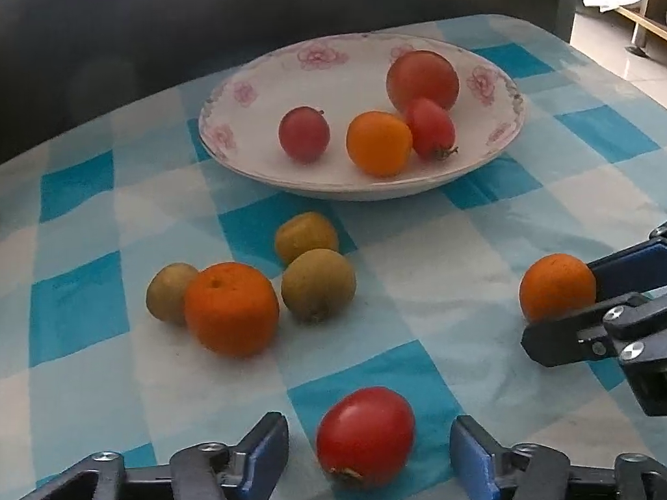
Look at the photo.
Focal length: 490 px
I want to know how far the orange fruit @ column 231, row 306 is from the camera. Use a full sentence. -> The image puts the orange fruit @ column 231, row 306 at a depth of 170 millimeters.
need width of the red tomato @ column 365, row 438
Use a full sentence. -> Side to side, the width of the red tomato @ column 365, row 438 is about 28 millimeters.
is the orange fruit @ column 231, row 306 over 50 millimeters wide
Yes or no? -> No.
